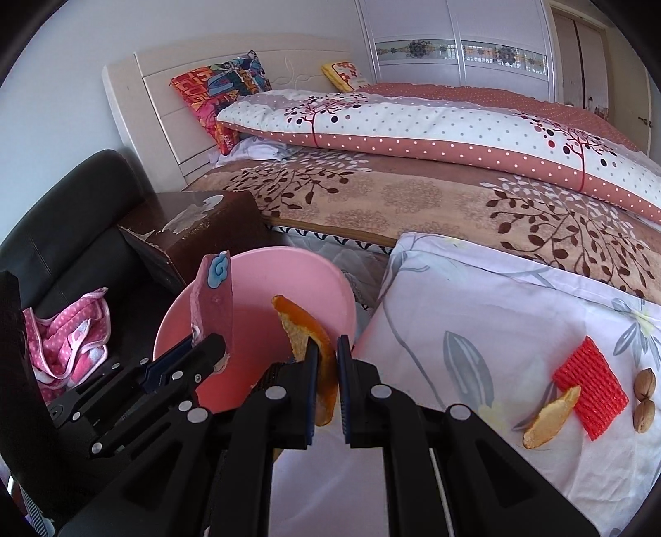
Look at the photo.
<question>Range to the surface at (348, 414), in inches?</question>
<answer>Approximately 2.8in.</answer>
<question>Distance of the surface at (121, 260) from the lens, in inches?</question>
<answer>Approximately 21.7in.</answer>
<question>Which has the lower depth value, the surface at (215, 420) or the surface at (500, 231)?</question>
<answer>The surface at (215, 420).</answer>
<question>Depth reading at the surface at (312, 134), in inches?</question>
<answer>Approximately 21.5in.</answer>
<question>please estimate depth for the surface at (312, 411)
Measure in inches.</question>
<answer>Approximately 2.9in.</answer>
